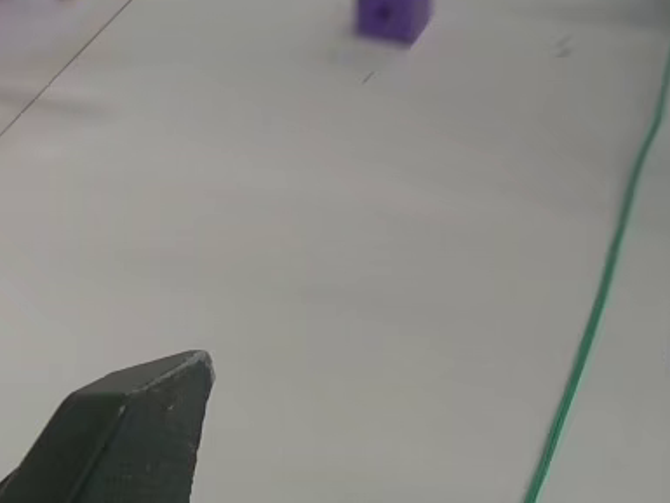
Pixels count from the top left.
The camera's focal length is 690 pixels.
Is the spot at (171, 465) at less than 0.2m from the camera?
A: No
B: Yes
B
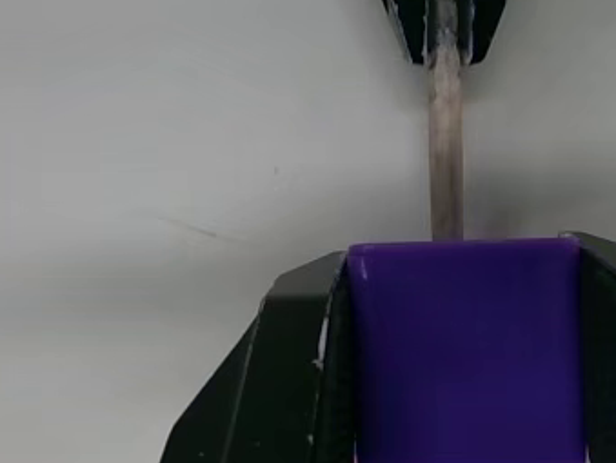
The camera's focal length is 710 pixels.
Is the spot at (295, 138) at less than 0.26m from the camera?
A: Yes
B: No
A
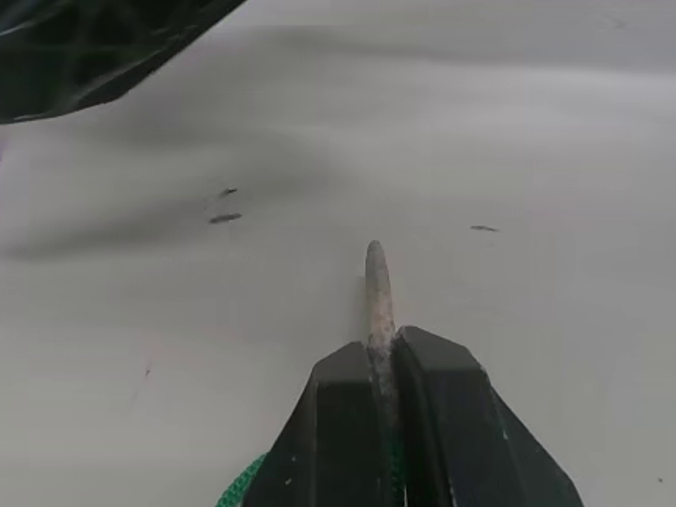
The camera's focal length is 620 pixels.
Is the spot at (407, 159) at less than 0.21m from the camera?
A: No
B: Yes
B
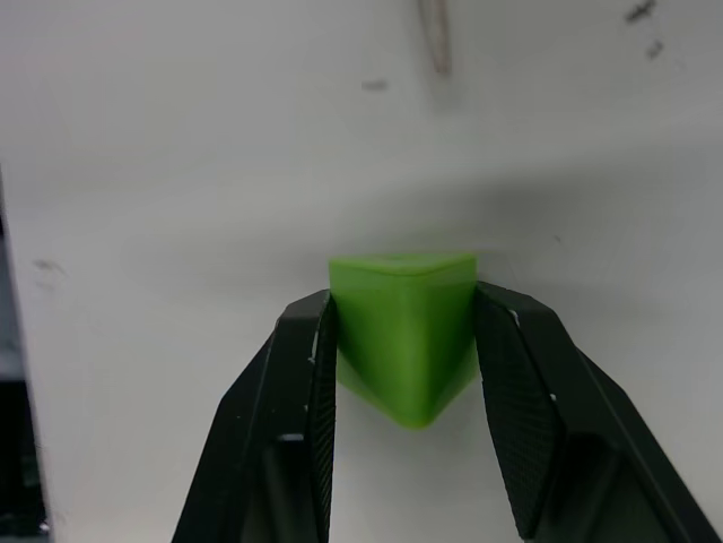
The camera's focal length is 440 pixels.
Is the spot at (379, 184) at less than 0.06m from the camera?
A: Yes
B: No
B
